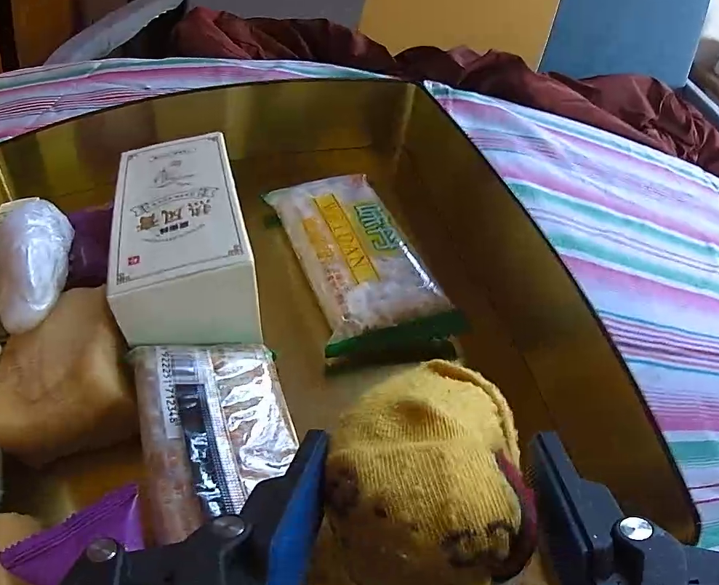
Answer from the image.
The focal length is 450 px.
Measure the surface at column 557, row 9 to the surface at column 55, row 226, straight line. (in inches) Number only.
37.3

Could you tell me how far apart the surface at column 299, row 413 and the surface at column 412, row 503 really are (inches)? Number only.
3.6

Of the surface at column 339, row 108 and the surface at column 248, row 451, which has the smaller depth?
surface at column 248, row 451

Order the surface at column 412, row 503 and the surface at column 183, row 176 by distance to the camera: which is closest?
surface at column 412, row 503

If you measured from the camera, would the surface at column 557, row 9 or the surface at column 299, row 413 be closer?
surface at column 299, row 413

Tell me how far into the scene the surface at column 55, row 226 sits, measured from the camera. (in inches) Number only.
5.9

